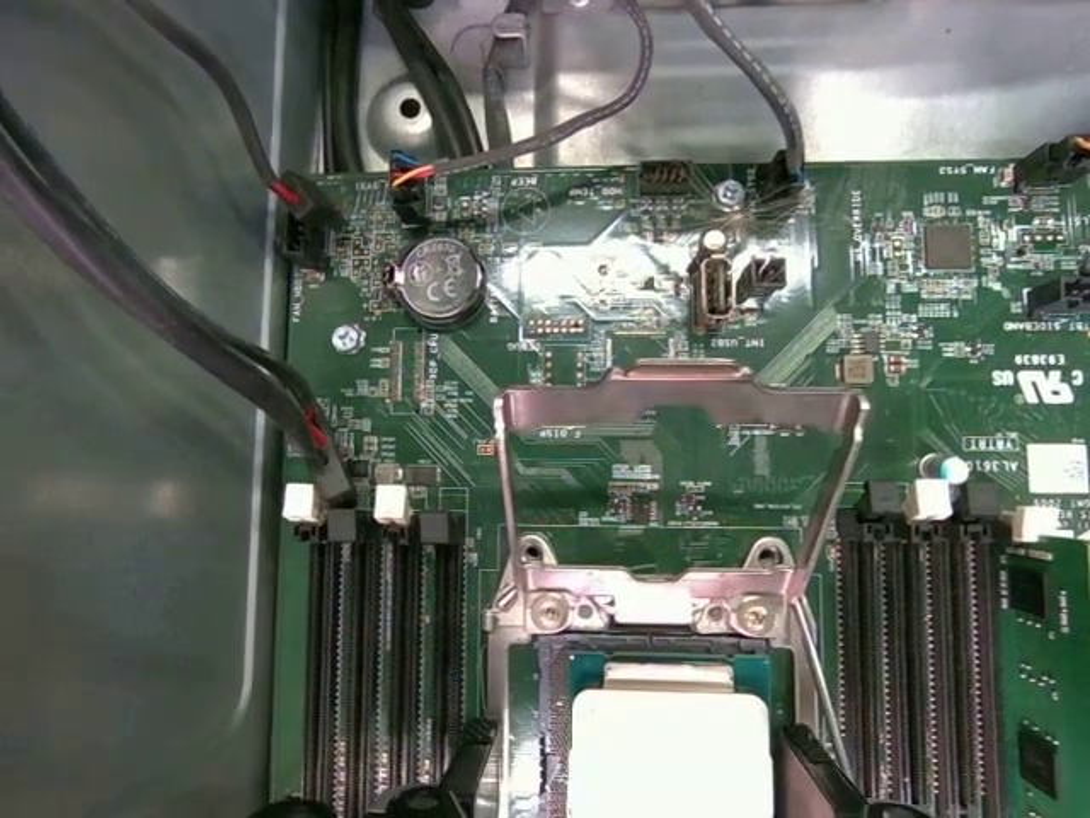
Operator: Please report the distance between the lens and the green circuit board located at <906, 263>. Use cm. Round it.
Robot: I'd estimate 16 centimeters.
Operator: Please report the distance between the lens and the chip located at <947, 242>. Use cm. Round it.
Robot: I'd estimate 16 centimeters.
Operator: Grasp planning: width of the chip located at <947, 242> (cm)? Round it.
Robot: Looks like 1 centimeter.
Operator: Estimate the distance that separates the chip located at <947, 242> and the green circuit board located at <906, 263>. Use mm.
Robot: Estimated: 11 millimeters.
